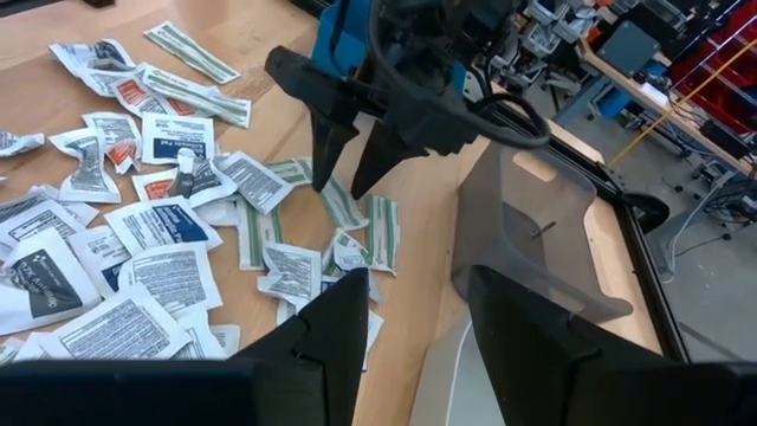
(1) So, the white printed packet at (88, 187) or the small packet at (116, 126), which would you say is closer to the gripper's fingertips?
Solution: The white printed packet
(2) The white printed packet at (88, 187) is the target. Which way does the grey bin at (522, 206) have to move in the image to reach it, right or left?
Solution: Left
(3) Picture-wise, does getting the small packet at (116, 126) to the grey bin at (522, 206) require moving it down or up?
Solution: Down
(4) Looking at the white printed packet at (88, 187), would the grey bin at (522, 206) have to come closer to the camera or go farther from it to end up there?
Solution: Closer
